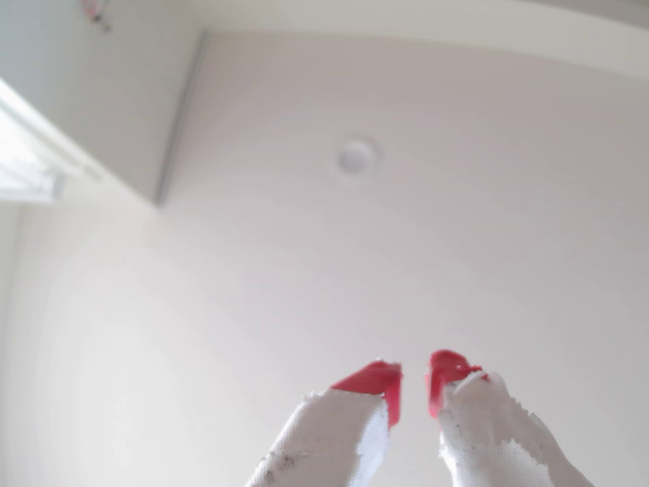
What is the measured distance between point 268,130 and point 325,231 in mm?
322

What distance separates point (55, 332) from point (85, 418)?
0.271 m

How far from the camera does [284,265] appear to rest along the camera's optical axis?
1375mm

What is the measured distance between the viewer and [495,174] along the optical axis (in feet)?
4.383

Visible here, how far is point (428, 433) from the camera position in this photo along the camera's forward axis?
48.61 inches

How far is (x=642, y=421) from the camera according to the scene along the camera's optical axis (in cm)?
114.6

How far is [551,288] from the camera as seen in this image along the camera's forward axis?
1259 mm

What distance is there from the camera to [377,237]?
135.3 cm

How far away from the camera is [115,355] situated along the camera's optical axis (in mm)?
1405

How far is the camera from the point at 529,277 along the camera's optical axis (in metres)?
1.274

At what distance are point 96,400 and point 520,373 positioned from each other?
1142 mm

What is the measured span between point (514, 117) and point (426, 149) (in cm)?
25.4

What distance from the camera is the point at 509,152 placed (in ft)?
4.400

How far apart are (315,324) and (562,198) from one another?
0.691m

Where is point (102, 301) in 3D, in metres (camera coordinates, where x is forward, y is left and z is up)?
(1.439, 0.632, -0.160)

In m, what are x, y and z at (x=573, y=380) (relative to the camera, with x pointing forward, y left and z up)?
(1.205, -0.598, -0.335)

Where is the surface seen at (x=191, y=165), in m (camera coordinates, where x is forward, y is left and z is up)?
(1.466, 0.367, 0.214)

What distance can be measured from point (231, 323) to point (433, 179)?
621 millimetres
